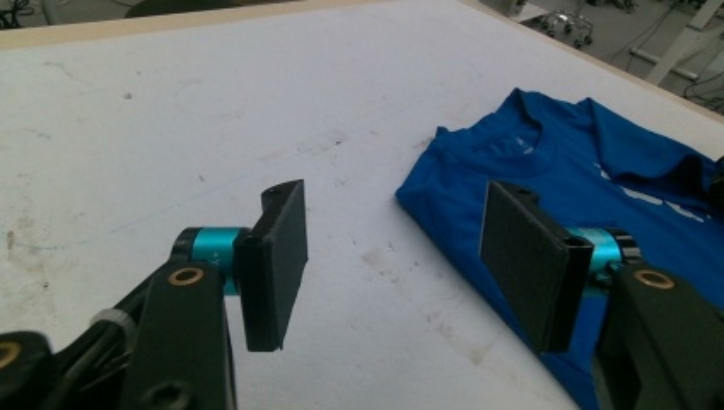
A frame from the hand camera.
In three-dimensional space, how far apart are point 642,192 and point 241,287?
[A] 15.1 centimetres
[B] 32.9 centimetres
[B]
In three-dimensional space, how far apart are point 608,89 and point 595,53?
[A] 562.3 centimetres
[B] 259.0 centimetres
[B]
In three-dimensional space, how far apart are point 323,110 and point 593,262?
[A] 37.5 centimetres
[B] 15.7 centimetres
[C] 24.2 centimetres
[C]
For my depth test, please say which of point 595,53 and point 313,166 is the farther object.
[A] point 595,53
[B] point 313,166
[A]
distance camera point 241,287
[A] 15.5 centimetres
[B] 3.9 centimetres
[C] 7.8 centimetres
[C]
At what distance from the camera does point 593,262 appear?
[A] 0.8 centimetres
[B] 7.8 centimetres
[C] 1.7 centimetres
[D] 3.7 centimetres
[B]
